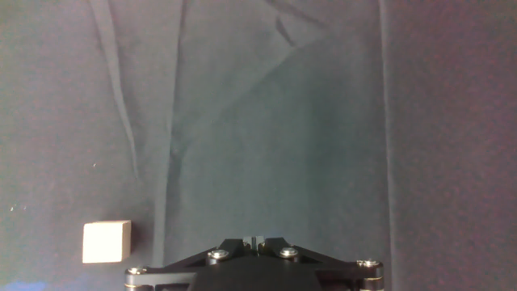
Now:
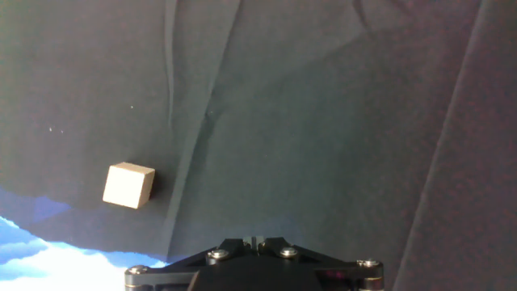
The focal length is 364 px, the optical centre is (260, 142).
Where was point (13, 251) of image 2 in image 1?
out of view
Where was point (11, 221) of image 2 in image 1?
out of view
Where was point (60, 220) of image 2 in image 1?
out of view
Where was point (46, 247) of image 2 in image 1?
out of view
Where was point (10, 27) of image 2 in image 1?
out of view
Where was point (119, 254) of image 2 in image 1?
out of view
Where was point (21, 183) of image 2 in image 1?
out of view
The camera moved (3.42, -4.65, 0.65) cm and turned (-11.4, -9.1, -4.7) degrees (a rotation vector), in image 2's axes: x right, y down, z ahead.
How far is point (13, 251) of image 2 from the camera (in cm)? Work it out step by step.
In image 1: out of view, so can't triangulate
Estimated depth ≈ 35.2 cm
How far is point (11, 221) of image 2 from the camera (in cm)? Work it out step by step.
In image 1: out of view, so can't triangulate
Estimated depth ≈ 35.0 cm
